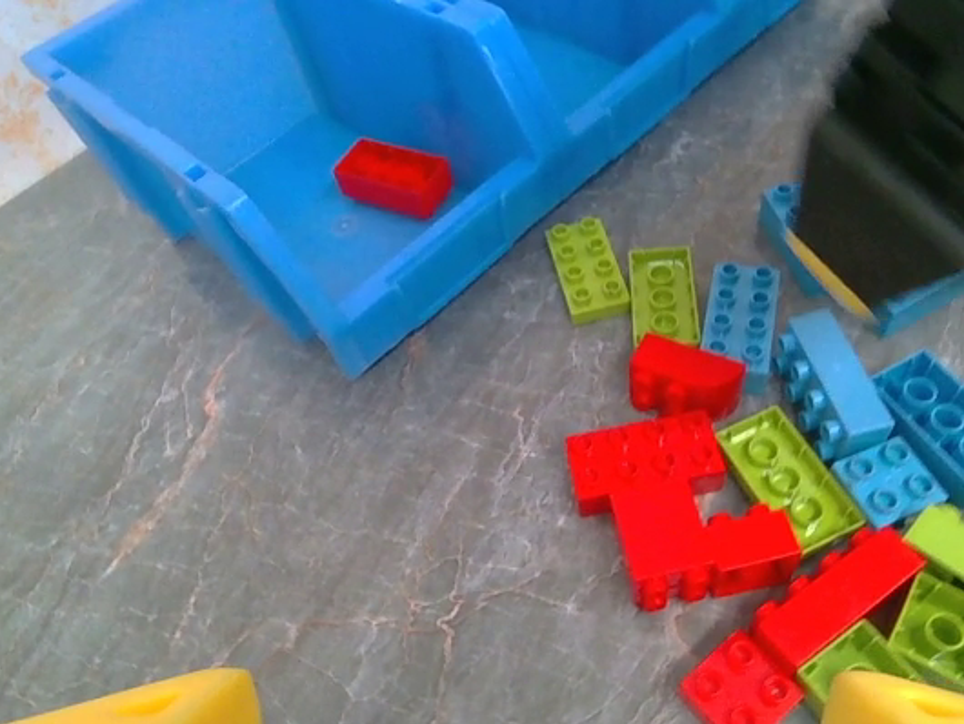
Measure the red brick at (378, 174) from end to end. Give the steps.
Physical size: about 7.2 cm
Opposite edges: (334, 163), (449, 192)
Size in the image = sqrt((449 - 334)^2 + (192 - 163)^2) = 119 px
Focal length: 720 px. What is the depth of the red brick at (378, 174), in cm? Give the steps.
Distance from the camera = focal length * physical size / size in the image = 720 * 7.2 / 119 = 43.6 cm
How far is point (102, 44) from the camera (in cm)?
38.7
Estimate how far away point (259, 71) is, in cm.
45.6
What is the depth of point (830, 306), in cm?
35.8
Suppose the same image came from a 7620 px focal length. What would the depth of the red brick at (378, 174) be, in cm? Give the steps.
Distance from the camera = focal length * physical size / size in the image = 7620 * 7.2 / 119 = 461.0 cm
